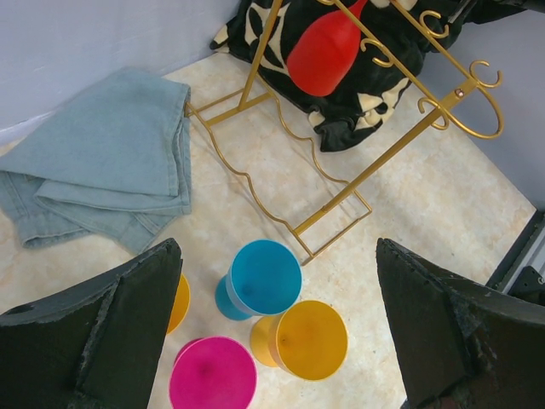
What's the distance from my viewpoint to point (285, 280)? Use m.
~0.396 m
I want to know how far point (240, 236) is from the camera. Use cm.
~54.9 cm
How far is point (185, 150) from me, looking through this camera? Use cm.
~57.2 cm
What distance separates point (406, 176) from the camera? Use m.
~0.694 m
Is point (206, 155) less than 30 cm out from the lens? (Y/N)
N
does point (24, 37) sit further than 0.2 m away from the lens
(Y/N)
Y
